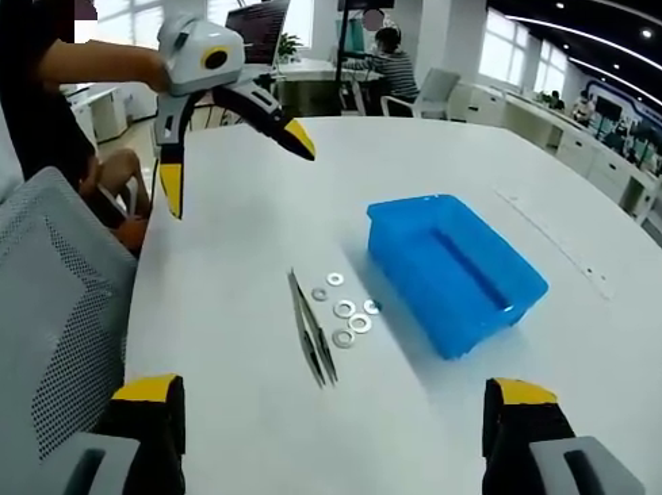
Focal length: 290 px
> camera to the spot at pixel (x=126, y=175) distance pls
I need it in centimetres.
approximately 74.4 centimetres
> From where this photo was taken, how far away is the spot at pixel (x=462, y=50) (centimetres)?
approximately 321.1 centimetres
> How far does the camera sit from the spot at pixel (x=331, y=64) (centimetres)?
approximately 250.8 centimetres
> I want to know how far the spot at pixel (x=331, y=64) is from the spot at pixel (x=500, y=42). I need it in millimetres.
approximately 3811 millimetres
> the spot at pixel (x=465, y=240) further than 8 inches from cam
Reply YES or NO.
YES
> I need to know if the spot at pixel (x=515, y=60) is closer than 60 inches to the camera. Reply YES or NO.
NO
